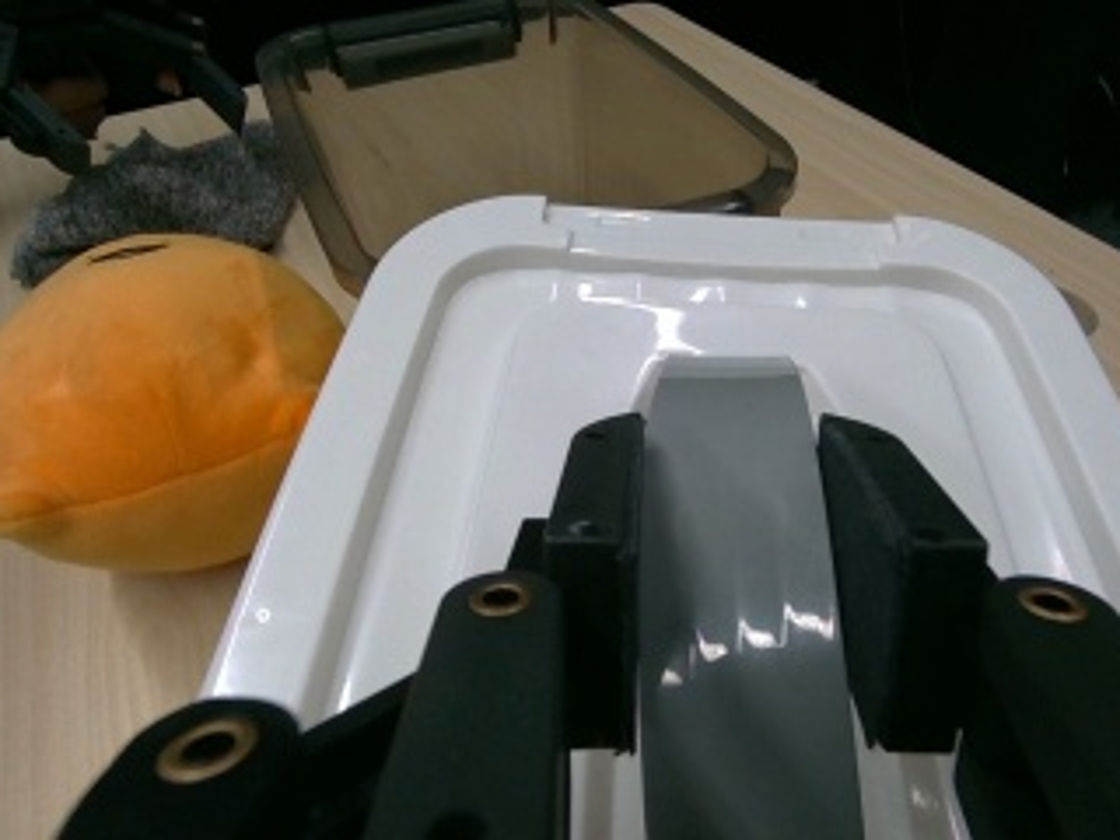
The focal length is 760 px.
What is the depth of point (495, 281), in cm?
17.9
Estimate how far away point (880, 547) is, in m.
0.077
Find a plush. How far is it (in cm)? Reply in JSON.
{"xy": [152, 369], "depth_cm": 24.6}
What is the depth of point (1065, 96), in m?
1.510
